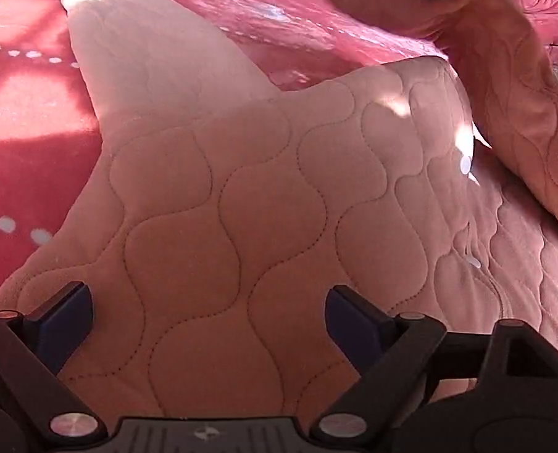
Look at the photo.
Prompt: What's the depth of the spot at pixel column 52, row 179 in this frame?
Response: Maybe 215 millimeters.

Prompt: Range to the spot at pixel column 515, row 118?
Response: Its depth is about 313 millimeters.

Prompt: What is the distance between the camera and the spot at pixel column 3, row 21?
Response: Somewhere near 337 millimeters.

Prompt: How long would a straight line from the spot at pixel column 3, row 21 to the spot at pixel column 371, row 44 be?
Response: I'd say 525 millimeters.

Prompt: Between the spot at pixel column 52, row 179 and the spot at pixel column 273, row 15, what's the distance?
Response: About 499 millimeters.

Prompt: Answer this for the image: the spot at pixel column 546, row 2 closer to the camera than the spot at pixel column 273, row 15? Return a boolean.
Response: False

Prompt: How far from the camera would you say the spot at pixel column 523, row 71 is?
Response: Roughly 297 millimeters from the viewpoint.

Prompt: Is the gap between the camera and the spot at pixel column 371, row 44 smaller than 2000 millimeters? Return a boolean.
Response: True

